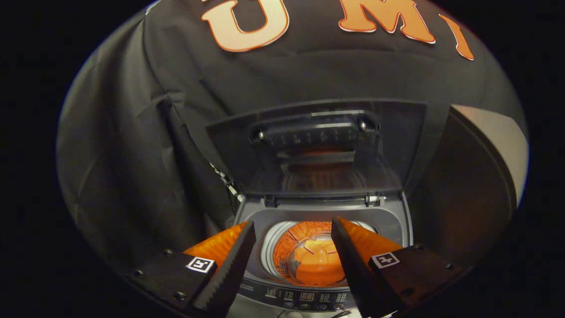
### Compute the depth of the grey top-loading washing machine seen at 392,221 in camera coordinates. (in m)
0.240 m

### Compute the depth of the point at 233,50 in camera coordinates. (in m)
0.416 m

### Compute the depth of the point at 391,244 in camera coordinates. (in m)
0.079 m

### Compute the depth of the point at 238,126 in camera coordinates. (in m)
0.244 m

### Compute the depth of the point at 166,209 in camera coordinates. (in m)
0.535 m

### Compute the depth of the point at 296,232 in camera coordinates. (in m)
0.348 m

